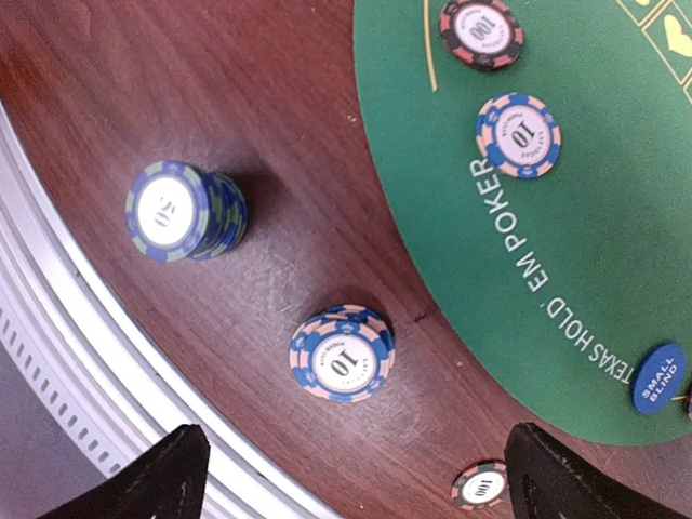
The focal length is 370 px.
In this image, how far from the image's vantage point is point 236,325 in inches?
7.02

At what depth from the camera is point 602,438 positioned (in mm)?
175

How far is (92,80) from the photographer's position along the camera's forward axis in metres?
0.166

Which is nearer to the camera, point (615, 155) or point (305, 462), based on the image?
point (615, 155)

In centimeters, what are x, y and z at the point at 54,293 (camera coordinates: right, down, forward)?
(-19.0, 2.3, 18.1)

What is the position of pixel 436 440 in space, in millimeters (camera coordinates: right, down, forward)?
(47, 101, 181)

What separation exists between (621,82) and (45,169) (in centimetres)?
34.9

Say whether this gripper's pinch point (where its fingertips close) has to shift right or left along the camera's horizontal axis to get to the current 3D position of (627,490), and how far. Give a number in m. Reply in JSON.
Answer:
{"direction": "right", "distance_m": 0.056}

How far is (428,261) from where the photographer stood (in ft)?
0.551

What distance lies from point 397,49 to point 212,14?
10.3 cm

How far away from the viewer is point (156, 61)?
0.536ft

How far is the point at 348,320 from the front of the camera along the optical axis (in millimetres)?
160

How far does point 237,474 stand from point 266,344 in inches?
3.63

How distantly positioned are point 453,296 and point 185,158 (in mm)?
150

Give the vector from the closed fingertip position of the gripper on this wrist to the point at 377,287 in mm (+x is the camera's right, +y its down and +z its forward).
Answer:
(11, -40, 80)

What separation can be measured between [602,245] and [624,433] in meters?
0.130

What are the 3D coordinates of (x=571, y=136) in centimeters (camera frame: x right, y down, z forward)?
(11.2, -6.1, 15.6)

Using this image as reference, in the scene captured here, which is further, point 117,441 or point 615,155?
point 117,441

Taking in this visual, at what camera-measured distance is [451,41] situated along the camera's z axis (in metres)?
0.141

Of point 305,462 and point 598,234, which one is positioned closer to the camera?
point 598,234

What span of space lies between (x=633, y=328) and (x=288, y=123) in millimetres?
220

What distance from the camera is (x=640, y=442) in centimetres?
17.5

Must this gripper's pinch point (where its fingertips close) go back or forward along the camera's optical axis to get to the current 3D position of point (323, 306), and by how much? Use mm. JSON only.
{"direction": "forward", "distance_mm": 83}

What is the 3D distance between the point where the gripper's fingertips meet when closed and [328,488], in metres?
0.127

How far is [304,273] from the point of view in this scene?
173 millimetres
